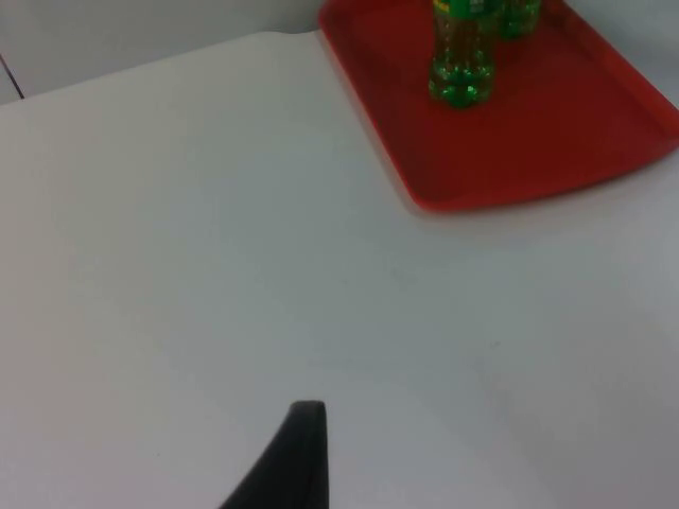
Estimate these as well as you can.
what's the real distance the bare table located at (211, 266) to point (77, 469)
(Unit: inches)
approx 7in
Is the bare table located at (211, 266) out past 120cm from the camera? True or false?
false
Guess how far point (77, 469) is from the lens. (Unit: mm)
Around 421mm.
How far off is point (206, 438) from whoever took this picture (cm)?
About 43cm from the camera.
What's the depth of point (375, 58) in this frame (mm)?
687mm, roughly.
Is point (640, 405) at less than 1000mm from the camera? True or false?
true
